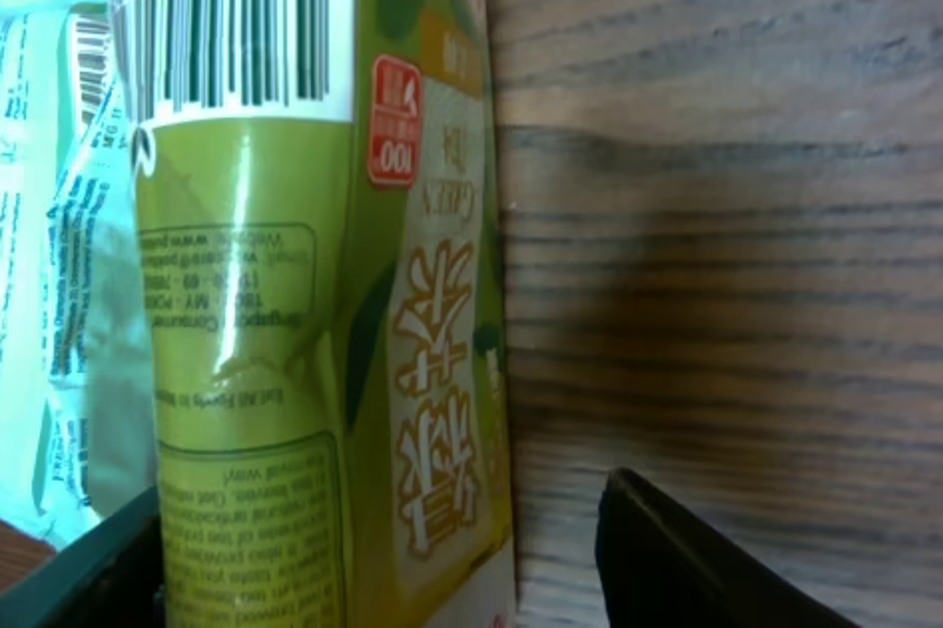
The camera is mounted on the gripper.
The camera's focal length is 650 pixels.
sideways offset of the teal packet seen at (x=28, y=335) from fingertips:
Left 0.079 meters.
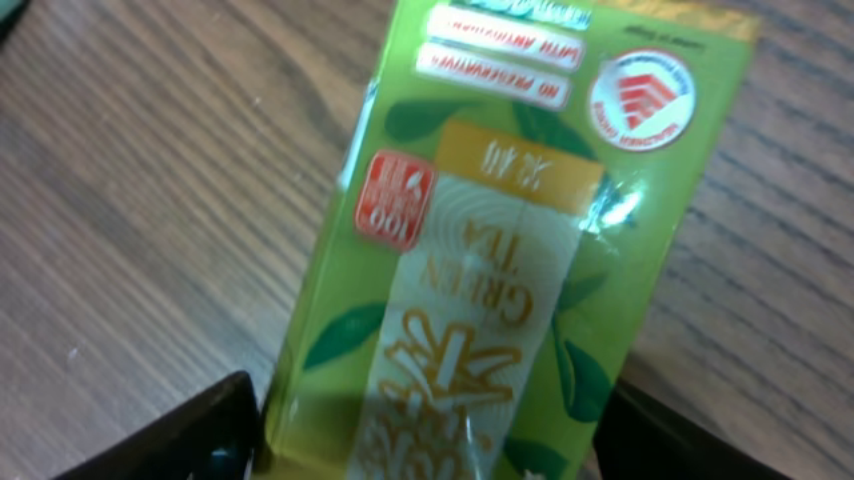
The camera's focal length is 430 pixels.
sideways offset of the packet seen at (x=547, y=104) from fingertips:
Right 0.019 meters.
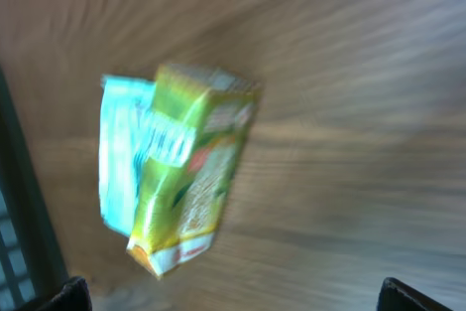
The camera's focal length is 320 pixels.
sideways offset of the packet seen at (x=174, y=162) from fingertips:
Left 0.033 meters.
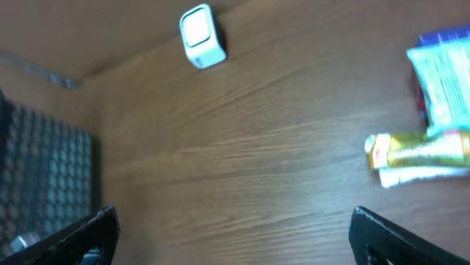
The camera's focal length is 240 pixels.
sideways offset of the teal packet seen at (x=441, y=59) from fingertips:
Right 0.278 meters.
